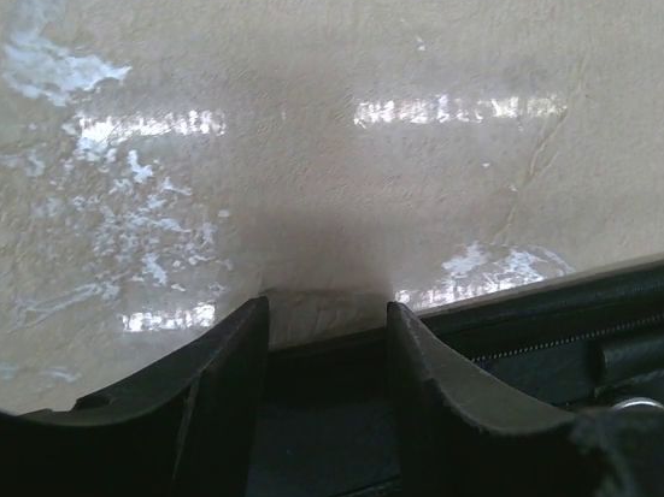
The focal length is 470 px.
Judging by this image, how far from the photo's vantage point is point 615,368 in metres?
0.159

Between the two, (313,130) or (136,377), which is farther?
(313,130)

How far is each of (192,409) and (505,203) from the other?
0.112 m

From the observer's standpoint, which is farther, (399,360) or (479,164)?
(479,164)

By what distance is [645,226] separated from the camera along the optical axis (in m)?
0.153

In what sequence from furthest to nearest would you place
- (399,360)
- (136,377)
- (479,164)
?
(479,164), (399,360), (136,377)

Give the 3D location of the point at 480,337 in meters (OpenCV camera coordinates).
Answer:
(0.049, 0.030, 0.155)

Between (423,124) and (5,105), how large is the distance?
121 millimetres

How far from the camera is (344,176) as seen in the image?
0.144 m

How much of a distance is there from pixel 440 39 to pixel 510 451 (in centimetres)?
12.3

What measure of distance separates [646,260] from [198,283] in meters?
0.150

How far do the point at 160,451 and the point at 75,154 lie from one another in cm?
10.4

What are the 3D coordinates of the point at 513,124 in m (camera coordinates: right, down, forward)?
(0.057, -0.039, 0.142)

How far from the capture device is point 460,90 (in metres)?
0.139

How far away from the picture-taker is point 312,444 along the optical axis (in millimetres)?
167

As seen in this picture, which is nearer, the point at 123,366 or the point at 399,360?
the point at 399,360

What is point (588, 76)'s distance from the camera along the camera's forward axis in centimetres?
14.0

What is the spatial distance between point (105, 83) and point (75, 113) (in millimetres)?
12

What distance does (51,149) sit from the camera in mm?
138

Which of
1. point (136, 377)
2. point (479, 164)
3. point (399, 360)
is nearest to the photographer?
point (136, 377)

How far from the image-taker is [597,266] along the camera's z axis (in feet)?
0.509

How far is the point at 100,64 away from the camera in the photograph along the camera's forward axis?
133 millimetres

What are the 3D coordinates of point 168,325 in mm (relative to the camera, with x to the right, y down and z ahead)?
(-52, 25, 153)
